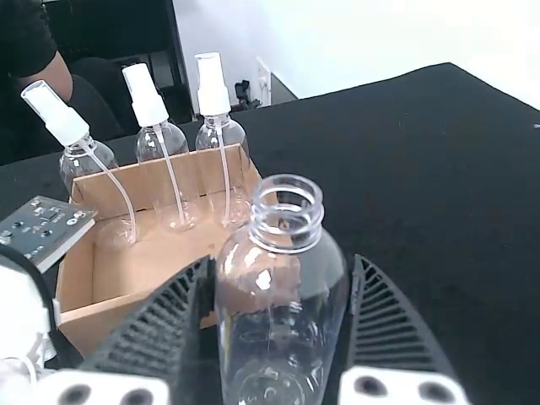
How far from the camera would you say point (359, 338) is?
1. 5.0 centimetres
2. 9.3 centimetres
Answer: 2.
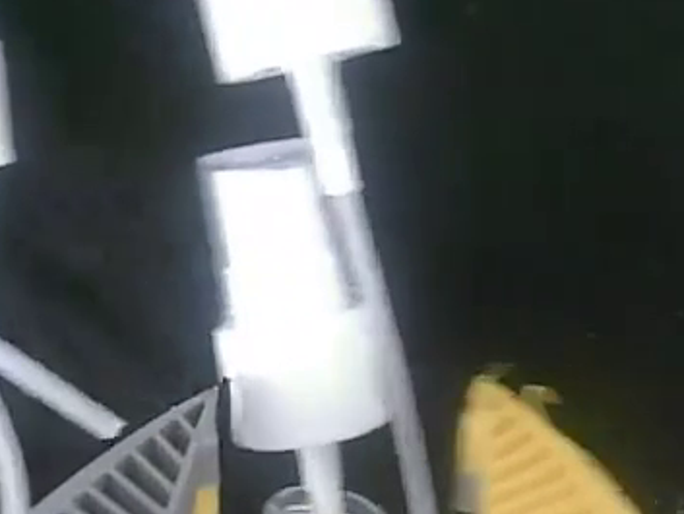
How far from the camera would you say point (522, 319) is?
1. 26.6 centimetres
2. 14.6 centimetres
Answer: 2.
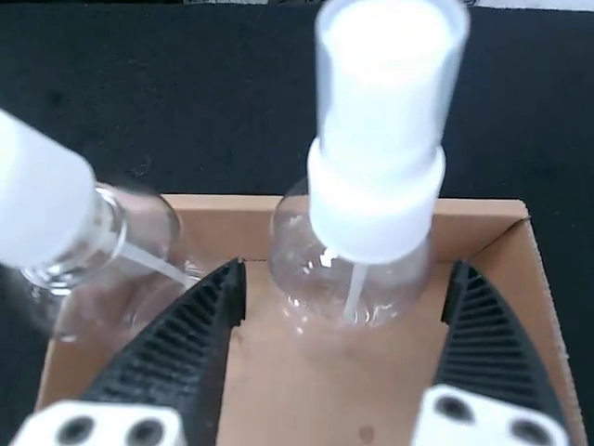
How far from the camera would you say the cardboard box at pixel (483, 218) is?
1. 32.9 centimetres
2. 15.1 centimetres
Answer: 2.
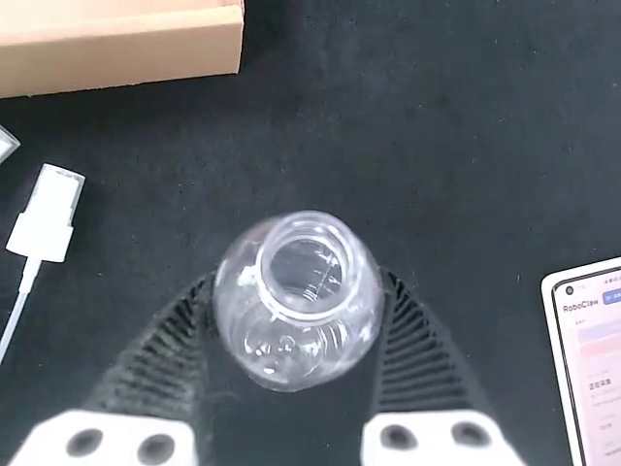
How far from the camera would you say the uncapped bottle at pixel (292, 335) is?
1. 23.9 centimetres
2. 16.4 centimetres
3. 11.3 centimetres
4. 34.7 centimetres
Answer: 3.
